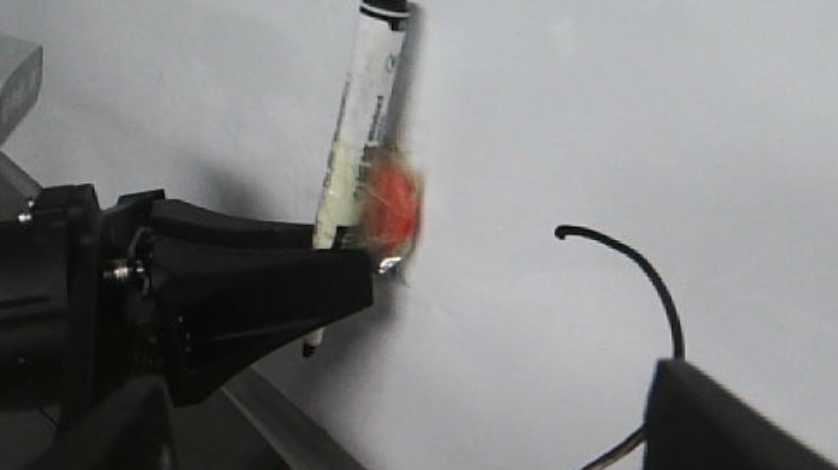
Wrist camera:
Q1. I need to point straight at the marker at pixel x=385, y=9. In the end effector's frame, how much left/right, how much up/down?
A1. left: 5mm, up: 36mm

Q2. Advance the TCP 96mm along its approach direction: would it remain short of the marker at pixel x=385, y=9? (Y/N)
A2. Y

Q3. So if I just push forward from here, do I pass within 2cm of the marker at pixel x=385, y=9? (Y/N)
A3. N

